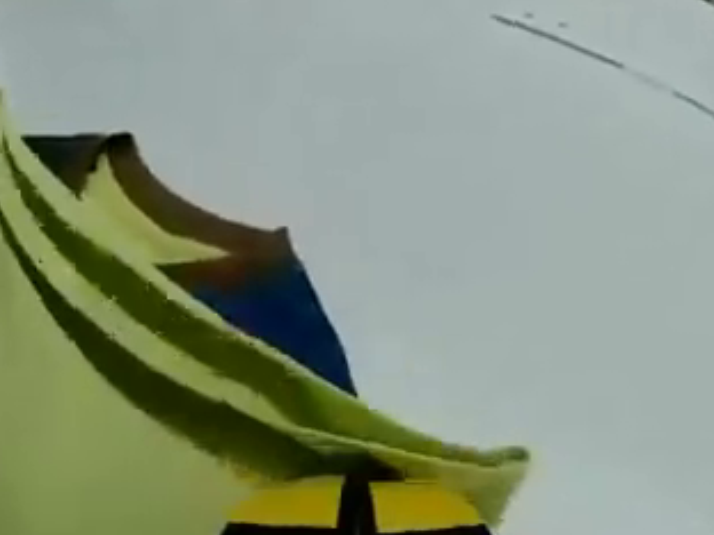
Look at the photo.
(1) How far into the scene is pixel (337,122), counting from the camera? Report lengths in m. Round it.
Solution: 0.26 metres
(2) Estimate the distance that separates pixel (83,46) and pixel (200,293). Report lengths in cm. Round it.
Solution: 33 centimetres
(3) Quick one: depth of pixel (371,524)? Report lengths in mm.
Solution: 91 millimetres
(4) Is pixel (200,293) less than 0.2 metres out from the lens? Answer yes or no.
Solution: Yes
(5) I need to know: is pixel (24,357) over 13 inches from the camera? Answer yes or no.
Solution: No
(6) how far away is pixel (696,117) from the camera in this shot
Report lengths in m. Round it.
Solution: 0.29 metres
